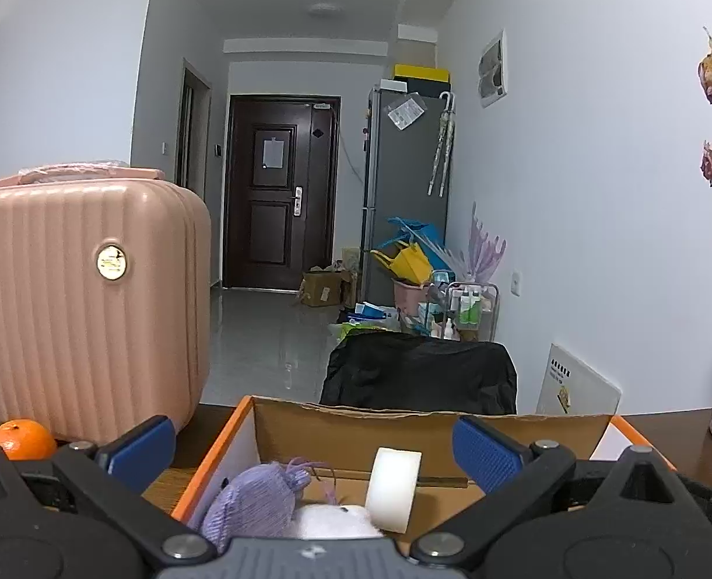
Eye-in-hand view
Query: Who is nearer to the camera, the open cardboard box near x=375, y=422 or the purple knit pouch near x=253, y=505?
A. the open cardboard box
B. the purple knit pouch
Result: B
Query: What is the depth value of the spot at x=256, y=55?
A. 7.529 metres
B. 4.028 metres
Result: B
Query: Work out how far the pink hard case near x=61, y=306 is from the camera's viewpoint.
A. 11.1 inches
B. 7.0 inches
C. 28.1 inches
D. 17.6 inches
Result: A
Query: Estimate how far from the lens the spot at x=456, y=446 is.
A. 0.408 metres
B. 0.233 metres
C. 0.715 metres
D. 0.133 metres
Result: D
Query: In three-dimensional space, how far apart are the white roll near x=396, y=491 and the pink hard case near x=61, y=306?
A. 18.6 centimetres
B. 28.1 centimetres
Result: B
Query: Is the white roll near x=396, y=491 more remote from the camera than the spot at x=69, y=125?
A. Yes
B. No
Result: B
